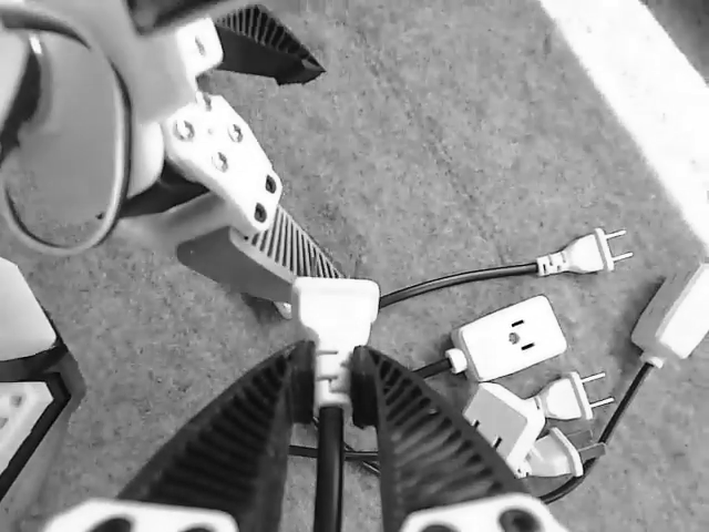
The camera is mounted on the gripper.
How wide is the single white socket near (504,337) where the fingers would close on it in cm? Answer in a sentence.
The estimated width of the single white socket near (504,337) is 3.0 cm.
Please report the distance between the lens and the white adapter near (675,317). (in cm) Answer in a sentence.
The white adapter near (675,317) has a depth from the camera of 25.7 cm.
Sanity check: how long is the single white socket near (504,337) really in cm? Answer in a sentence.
Based on the photo, the length of the single white socket near (504,337) is estimated at 5.1 cm.
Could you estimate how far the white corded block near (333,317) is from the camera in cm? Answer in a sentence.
The white corded block near (333,317) is at a depth of 12.9 cm.
